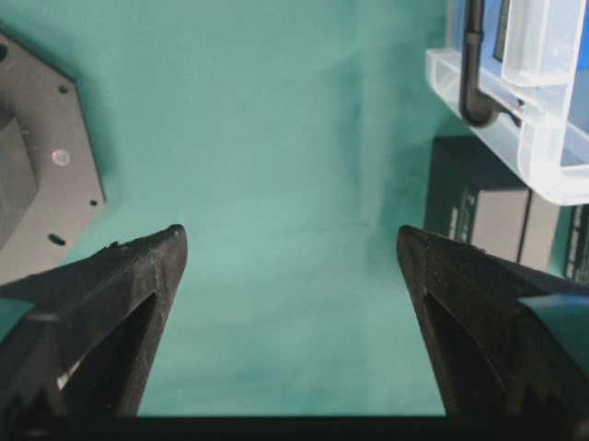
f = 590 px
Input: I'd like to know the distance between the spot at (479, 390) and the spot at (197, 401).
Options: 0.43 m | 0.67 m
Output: 0.43 m
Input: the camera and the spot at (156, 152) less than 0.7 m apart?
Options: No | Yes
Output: Yes
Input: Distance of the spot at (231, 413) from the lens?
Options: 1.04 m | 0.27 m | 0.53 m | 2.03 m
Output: 0.53 m
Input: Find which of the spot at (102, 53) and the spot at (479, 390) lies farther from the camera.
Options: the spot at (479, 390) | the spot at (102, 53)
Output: the spot at (102, 53)
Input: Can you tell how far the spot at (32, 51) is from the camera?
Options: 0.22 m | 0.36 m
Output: 0.36 m
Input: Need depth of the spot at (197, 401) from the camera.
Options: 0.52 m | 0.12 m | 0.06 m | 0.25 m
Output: 0.52 m
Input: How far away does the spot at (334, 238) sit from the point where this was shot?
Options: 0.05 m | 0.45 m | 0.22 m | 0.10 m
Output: 0.45 m
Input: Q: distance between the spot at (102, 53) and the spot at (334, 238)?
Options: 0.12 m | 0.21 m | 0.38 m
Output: 0.21 m
